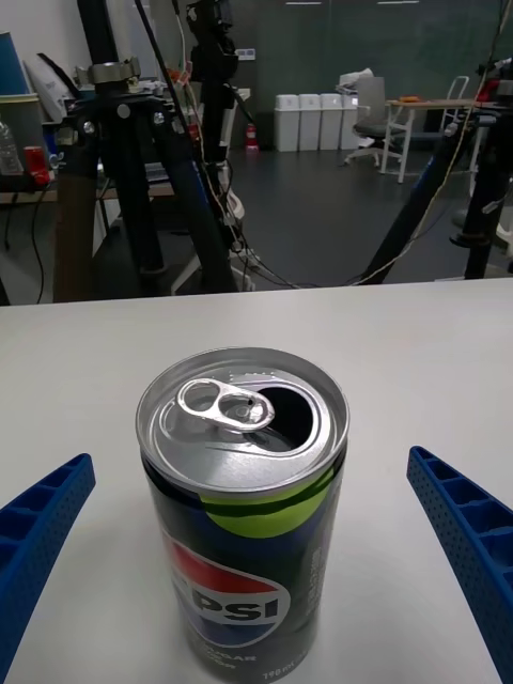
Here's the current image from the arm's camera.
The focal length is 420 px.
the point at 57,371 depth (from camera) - 289 mm.
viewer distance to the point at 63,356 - 305 mm.
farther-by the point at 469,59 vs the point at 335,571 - 5646 mm.
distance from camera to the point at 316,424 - 100 mm.
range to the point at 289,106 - 5681 mm.
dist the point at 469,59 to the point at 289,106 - 2657 mm.
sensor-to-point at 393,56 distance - 5794 mm.
